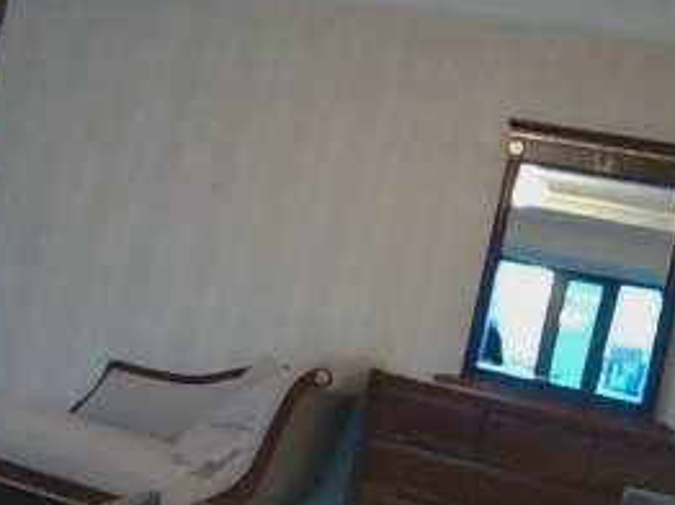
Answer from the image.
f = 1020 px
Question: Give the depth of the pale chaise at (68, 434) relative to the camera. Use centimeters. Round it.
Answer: The pale chaise at (68, 434) has a depth from the camera of 350 centimeters.

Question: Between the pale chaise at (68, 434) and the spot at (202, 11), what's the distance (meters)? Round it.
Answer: The direct distance between the pale chaise at (68, 434) and the spot at (202, 11) works out to 1.81 meters.

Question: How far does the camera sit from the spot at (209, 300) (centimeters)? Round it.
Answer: The depth of the spot at (209, 300) is 404 centimeters.

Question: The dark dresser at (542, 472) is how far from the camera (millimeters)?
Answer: The dark dresser at (542, 472) has a depth from the camera of 3154 millimeters.

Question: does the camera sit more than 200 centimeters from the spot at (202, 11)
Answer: yes

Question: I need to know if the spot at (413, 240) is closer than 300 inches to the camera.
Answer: yes

